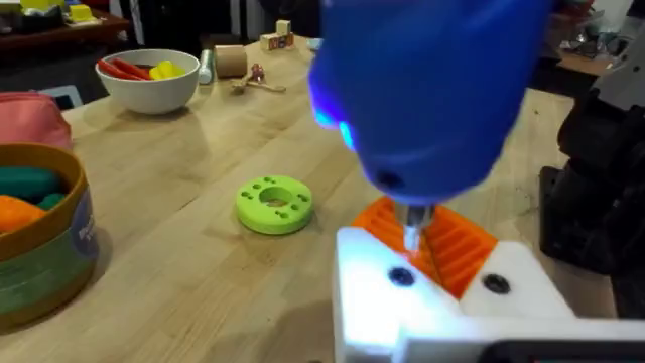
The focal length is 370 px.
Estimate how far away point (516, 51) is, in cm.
6.2
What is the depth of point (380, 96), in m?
0.068
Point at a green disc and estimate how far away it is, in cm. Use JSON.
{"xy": [274, 202], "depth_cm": 43.9}
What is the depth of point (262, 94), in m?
0.703
